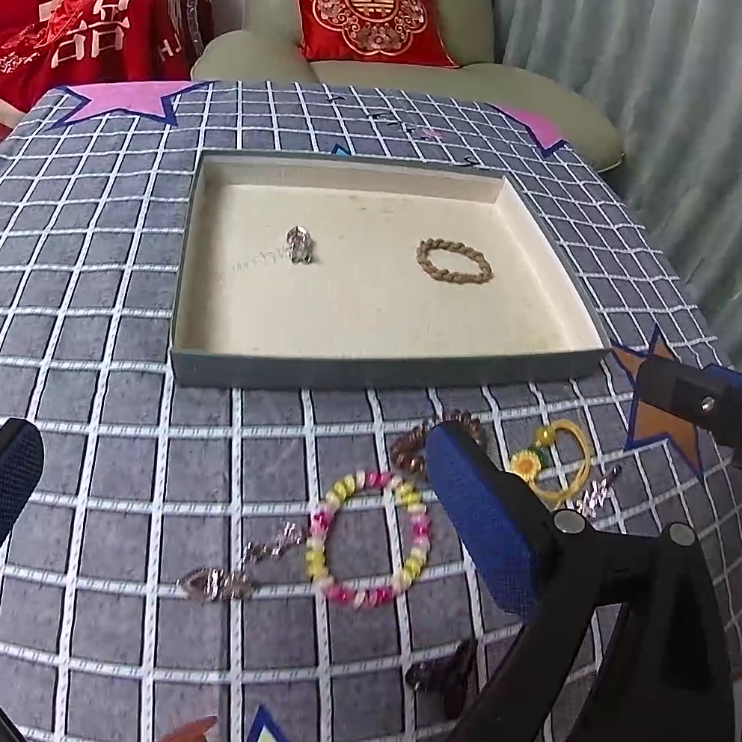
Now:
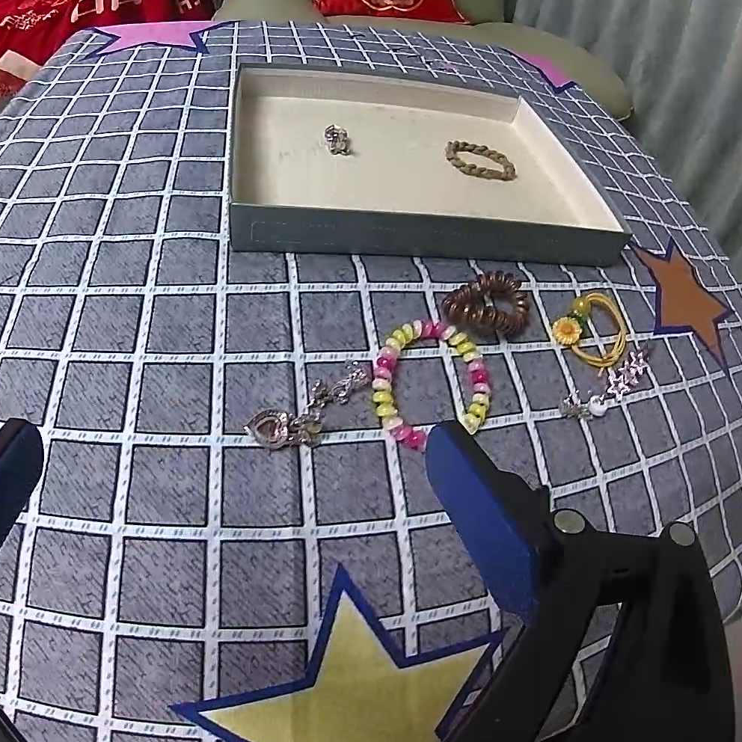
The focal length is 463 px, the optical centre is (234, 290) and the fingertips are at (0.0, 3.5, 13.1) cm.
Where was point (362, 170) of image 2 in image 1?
[323, 283]
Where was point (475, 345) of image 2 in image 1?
[421, 494]
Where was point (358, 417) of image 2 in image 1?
[290, 572]
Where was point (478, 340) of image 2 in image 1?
[425, 487]
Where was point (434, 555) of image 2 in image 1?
[353, 698]
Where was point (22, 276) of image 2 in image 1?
out of view
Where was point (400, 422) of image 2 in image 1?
[330, 581]
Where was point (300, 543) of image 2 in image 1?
[225, 686]
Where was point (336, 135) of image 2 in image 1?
[298, 240]
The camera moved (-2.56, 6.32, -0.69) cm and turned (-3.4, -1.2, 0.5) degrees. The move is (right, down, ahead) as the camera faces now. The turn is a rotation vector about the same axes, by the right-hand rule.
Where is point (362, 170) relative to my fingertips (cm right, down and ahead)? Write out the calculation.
In image 1: (323, 283)
Lens distortion: too large to triangulate
Depth ≈ 32.0 cm
Right of the camera ≈ 9.3 cm
Down from the camera ≈ -8.8 cm
From the fingertips = (right, down, depth) − fingertips = (9.3, -8.8, 32.0) − (0.0, 3.5, 13.1) = (9.3, -12.3, 18.9) cm
Between the fingers? no
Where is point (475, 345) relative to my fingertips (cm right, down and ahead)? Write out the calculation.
In image 1: (421, 494)
Lens distortion: too large to triangulate
Depth ≈ 21.7 cm
Right of the camera ≈ 12.6 cm
Down from the camera ≈ 2.9 cm
From the fingertips = (right, down, depth) − fingertips = (12.6, 2.9, 21.7) − (0.0, 3.5, 13.1) = (12.6, -0.6, 8.6) cm
Between the fingers? no
